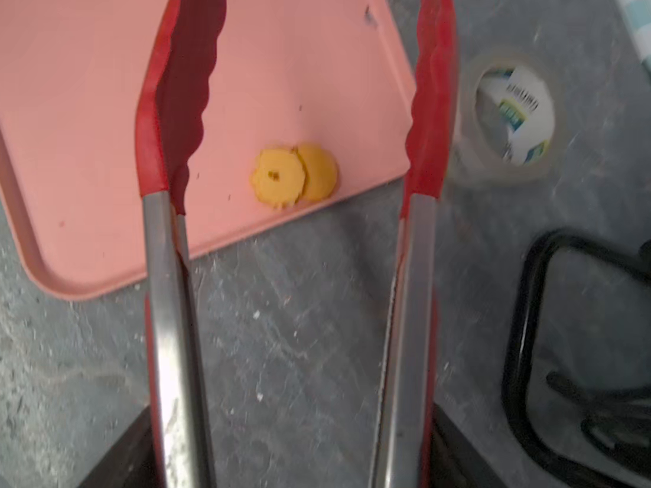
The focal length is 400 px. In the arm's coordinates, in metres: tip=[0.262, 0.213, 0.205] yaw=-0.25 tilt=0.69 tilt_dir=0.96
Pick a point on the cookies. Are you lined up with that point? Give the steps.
Cookies: pixel (290, 175)
Going straight down, the gripper lands at: (217, 334)
Gap right in the image ≈ 0.045 m
Gap up in the image ≈ 0.104 m
Image right, in the arm's axes = (cos(yaw), sin(yaw)) = (cos(-0.25), sin(-0.25)) = (0.969, -0.247)
Image up, in the arm's axes = (-sin(yaw), cos(yaw)) = (0.247, 0.969)
Move = gap right * image right + gap up * image up = 0.045 * (0.969, -0.247) + 0.104 * (0.247, 0.969) = (0.069, 0.090) m
New position = tip + move = (0.262, 0.213) + (0.069, 0.090) = (0.331, 0.303) m
Length of the move = sqrt(0.069^2 + 0.090^2) = 0.113 m
Lined up (within 0.02 m)? 0.113 >= 0.02, so no
